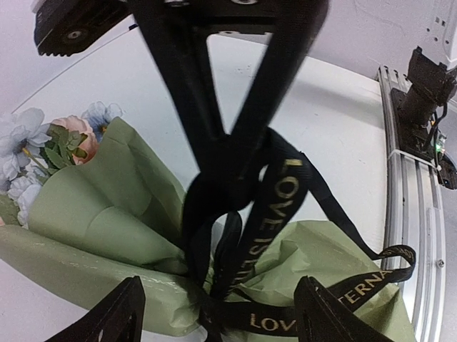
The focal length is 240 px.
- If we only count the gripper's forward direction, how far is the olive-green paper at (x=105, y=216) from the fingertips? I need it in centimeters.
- Around 7.3 centimeters forward.
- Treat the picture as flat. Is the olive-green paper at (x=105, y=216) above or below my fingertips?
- The olive-green paper at (x=105, y=216) appears above the fingertips in the picture.
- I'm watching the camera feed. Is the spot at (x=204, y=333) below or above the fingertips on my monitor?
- The spot at (x=204, y=333) appears below the fingertips in the camera image.
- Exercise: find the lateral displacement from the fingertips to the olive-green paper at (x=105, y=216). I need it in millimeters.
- 90 millimeters to the left, more or less.
